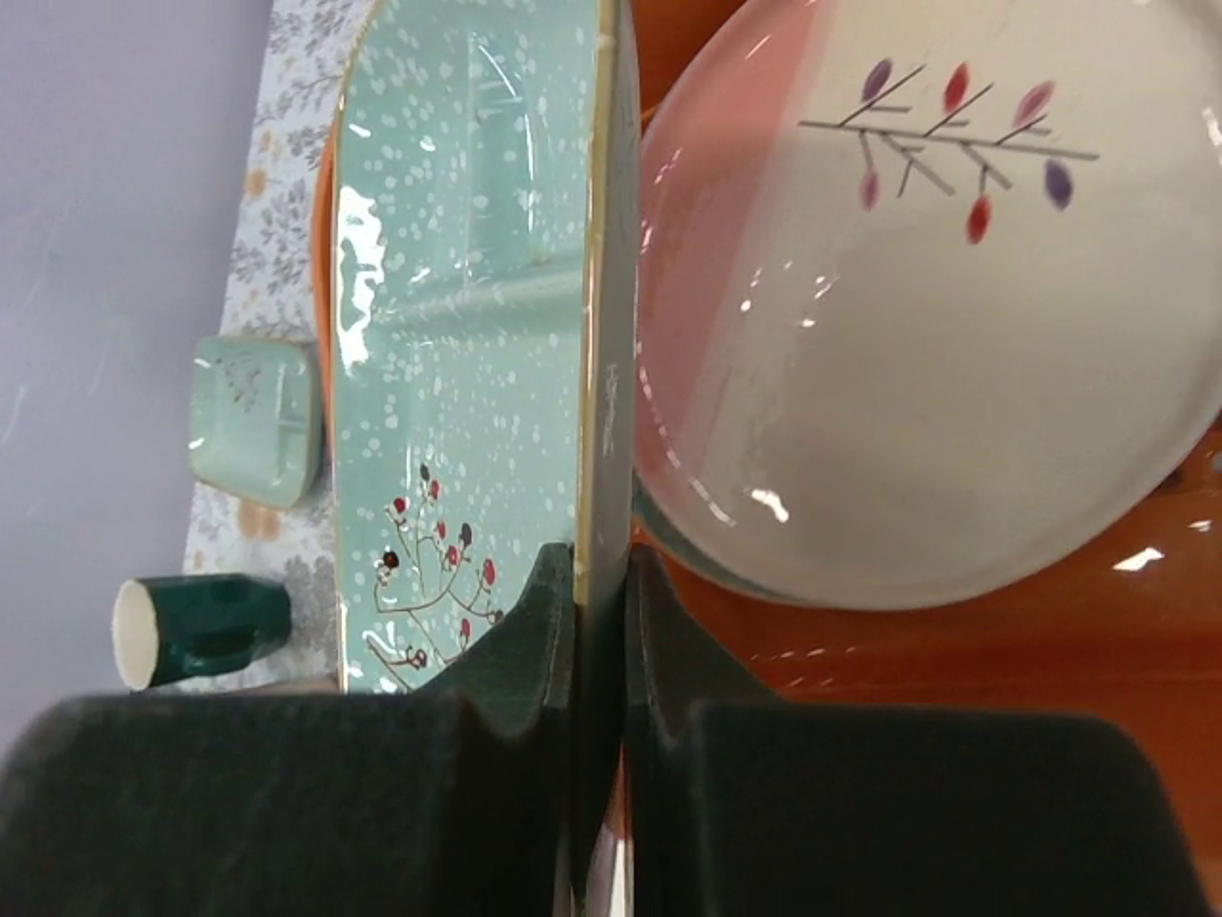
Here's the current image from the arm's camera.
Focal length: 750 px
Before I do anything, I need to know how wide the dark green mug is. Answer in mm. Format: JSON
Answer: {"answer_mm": 80}
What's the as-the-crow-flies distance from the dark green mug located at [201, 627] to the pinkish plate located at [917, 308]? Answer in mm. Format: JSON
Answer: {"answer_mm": 550}
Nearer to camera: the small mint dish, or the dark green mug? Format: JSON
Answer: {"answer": "dark green mug"}
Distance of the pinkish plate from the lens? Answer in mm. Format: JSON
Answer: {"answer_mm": 221}
